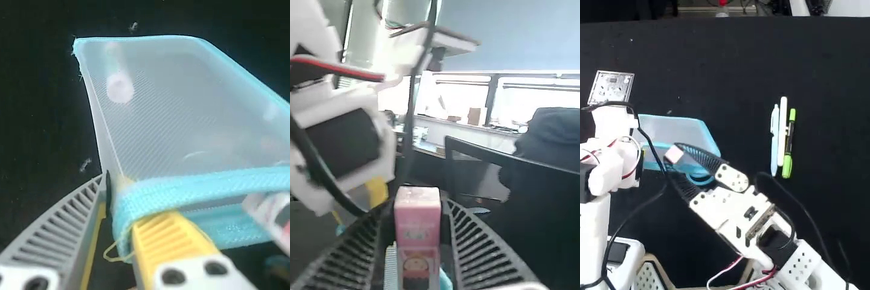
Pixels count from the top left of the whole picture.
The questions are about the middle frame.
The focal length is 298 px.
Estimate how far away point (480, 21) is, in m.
3.017
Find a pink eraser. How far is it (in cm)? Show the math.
Pixel: (417, 238)
Edges: (397, 250), (440, 250)
Span in the image = 440 - 397 = 43 px
True span ~ 1.7 cm
Depth = focal length * true span / span in the image = 298 * 1.7 / 43 = 11.8 cm
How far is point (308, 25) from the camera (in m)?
0.110
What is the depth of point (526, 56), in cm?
267.0
